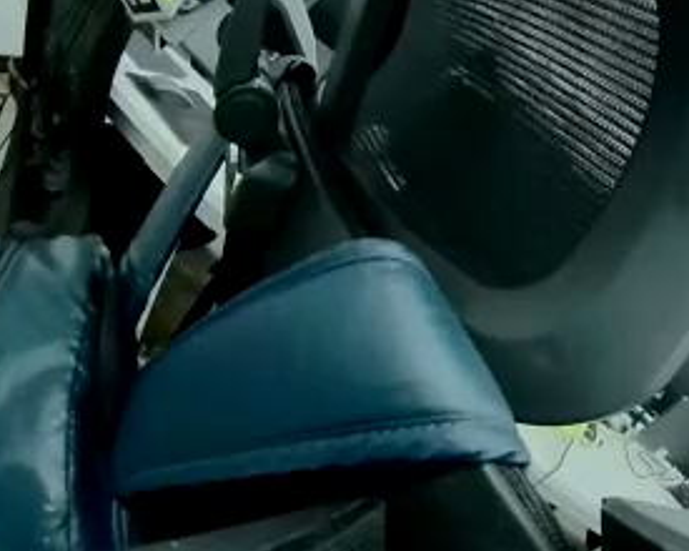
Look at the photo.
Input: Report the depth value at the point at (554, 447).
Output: About 25.3 in.
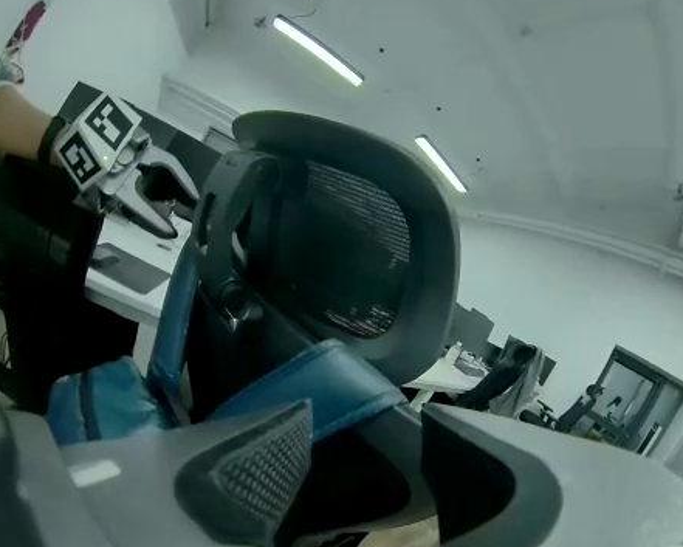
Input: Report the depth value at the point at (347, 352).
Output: About 6.2 in.
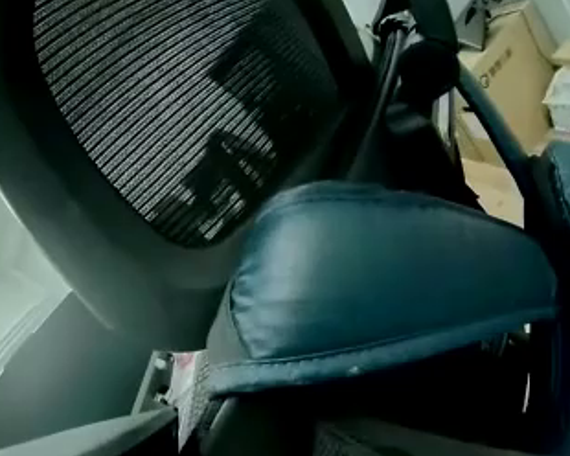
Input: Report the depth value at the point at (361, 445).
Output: About 2.3 in.
